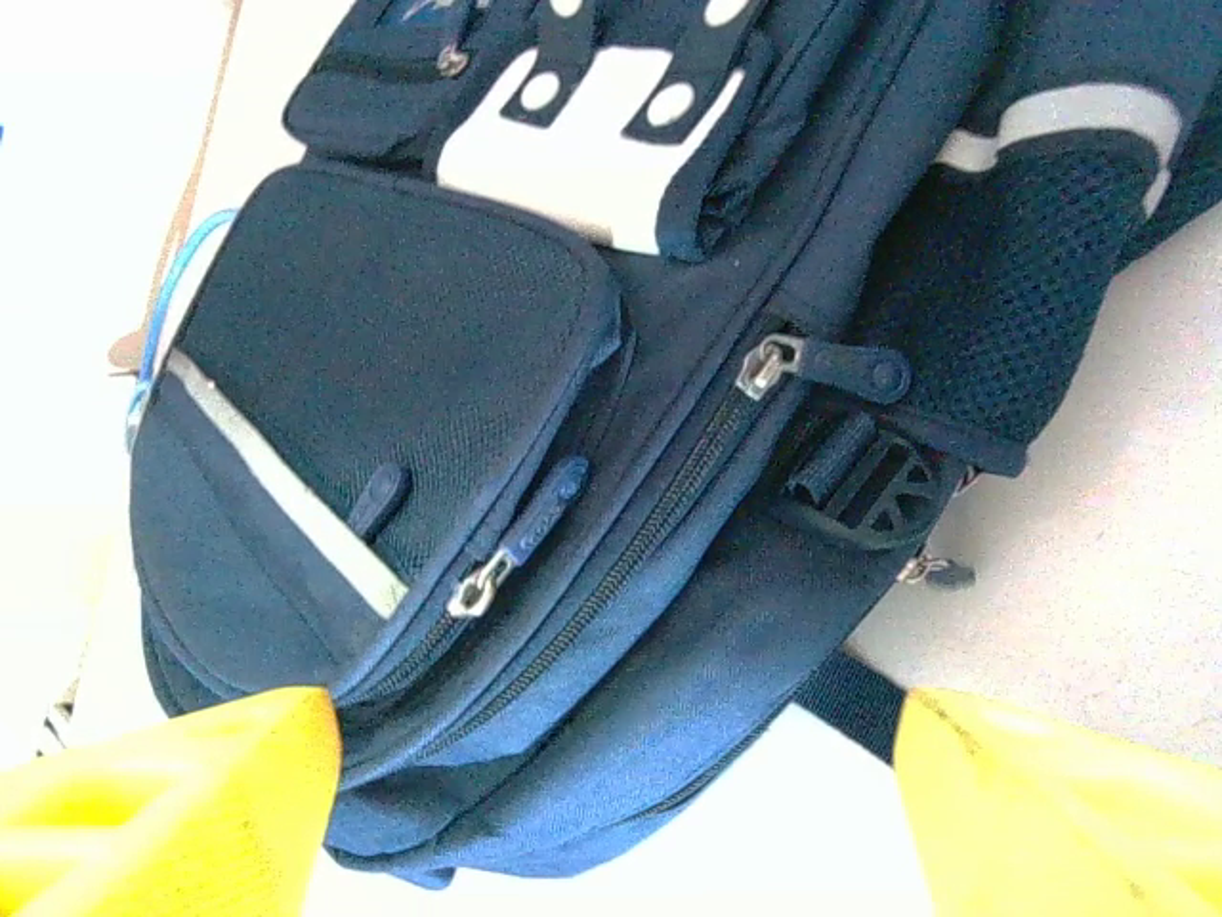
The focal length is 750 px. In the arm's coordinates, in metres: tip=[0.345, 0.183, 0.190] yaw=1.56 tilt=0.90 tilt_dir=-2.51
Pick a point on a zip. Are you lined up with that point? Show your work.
Zip: pixel (875, 371)
Going straight down, the gripper lands at: (954, 664)
Gap right in the picture ≈ 0.005 m, ignoring height (the point only appears left of the landing spot because of the viewpoint)
Gap up in the picture ≈ 0.072 m
Picture right, in the arm's axes = (cos(yaw), sin(yaw)) = (cos(1.56), sin(1.56)) = (0.011, 1.000)
Picture up, in the arm's axes = (-sin(yaw), cos(yaw)) = (-1.000, 0.011)
Move = gap right * picture right + gap up * picture up = 0.005 * (0.011, 1.000) + 0.072 * (-1.000, 0.011) = (-0.072, 0.006) m
Goal = tip + move = (0.345, 0.183) + (-0.072, 0.006) = (0.273, 0.189) m
Length of the move = sqrt((-0.072)^2 + 0.006^2) = 0.072 m
Lined up (within 0.02 m)? 0.072 >= 0.02, so no
